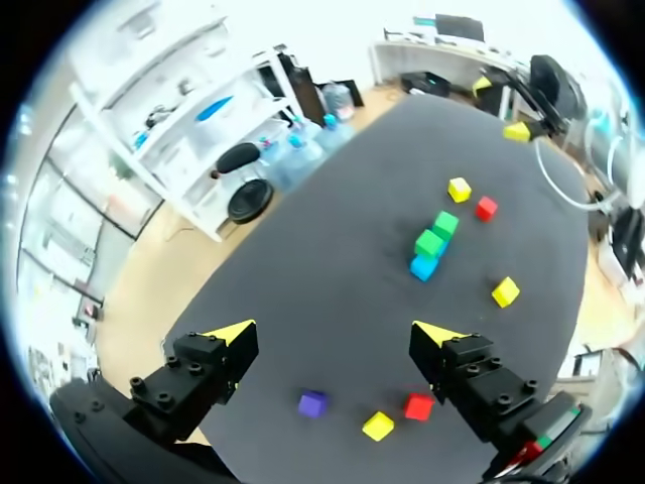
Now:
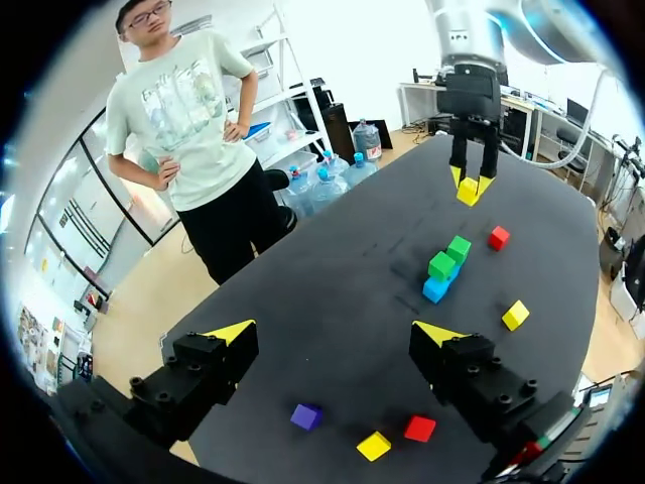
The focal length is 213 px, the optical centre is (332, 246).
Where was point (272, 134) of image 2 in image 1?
[237, 107]
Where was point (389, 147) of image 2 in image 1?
[361, 105]
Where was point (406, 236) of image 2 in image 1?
[389, 210]
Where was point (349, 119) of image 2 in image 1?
[315, 81]
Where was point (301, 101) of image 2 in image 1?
[265, 69]
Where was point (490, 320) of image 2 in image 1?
[480, 296]
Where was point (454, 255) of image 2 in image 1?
[440, 233]
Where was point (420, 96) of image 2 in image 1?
[391, 52]
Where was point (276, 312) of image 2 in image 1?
[267, 304]
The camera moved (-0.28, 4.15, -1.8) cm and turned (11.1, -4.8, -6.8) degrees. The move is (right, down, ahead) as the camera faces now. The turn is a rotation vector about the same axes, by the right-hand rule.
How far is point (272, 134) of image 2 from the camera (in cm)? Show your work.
Match in image 1: (237, 107)
Lens distortion: too large to triangulate
Estimated depth: about 128.8 cm
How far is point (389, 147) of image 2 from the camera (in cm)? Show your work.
Match in image 1: (361, 105)
Lens distortion: too large to triangulate
Estimated depth: about 211.9 cm
